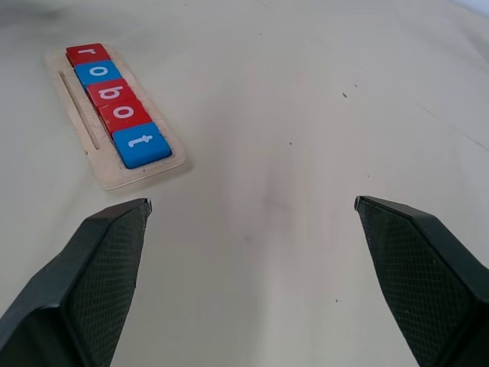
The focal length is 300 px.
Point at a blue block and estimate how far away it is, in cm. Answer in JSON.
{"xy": [141, 145], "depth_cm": 19.7}
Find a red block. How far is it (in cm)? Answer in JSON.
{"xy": [92, 53], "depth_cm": 25.2}
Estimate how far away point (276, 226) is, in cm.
20.0
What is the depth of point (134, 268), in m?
0.09
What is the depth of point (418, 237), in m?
0.07
